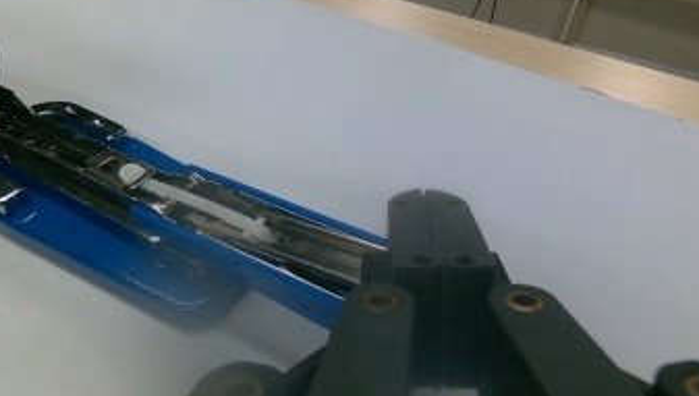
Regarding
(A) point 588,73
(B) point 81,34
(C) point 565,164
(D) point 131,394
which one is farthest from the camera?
(A) point 588,73

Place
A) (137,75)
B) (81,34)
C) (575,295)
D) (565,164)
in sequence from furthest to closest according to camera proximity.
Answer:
(81,34)
(137,75)
(565,164)
(575,295)

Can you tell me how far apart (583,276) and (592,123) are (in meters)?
0.105

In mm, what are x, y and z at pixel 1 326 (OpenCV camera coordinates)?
(-107, 40, 146)

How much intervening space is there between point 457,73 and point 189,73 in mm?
152

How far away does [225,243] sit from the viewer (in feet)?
0.428

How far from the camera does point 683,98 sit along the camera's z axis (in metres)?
0.290

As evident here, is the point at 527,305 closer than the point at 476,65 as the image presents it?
Yes

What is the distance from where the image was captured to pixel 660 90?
297 millimetres

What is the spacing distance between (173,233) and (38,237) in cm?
5.8

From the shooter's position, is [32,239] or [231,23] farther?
[231,23]

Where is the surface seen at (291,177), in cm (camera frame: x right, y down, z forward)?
(-2.5, -0.9, 19.7)

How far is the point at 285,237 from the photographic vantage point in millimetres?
129

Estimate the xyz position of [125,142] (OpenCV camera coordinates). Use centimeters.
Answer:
(-9.2, -2.3, 19.3)

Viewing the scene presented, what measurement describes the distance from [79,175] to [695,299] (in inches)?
8.63

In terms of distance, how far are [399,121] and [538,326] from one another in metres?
0.177

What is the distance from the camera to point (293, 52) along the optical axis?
275 millimetres

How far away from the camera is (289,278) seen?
12.2cm

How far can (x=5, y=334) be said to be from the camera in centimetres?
14.4

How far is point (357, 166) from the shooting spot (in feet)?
0.664

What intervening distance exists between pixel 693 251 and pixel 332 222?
0.478 feet

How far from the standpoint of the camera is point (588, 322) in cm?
14.7
